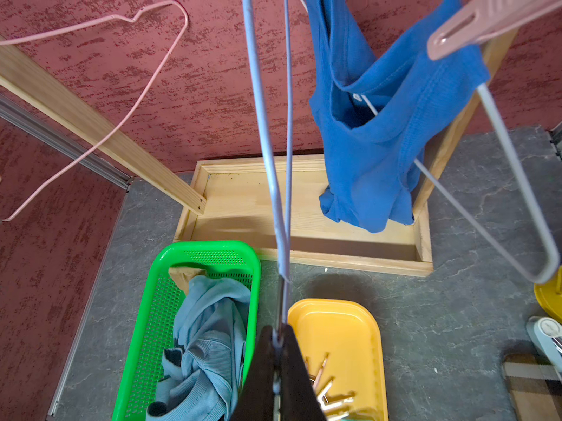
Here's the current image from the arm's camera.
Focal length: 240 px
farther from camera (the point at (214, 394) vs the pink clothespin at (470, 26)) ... point at (214, 394)
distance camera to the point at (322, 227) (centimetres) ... 55.2
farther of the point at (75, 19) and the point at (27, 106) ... point at (27, 106)
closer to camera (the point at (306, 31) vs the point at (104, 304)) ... point at (306, 31)
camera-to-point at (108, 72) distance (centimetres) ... 45.2
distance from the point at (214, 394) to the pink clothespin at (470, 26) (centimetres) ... 48.6
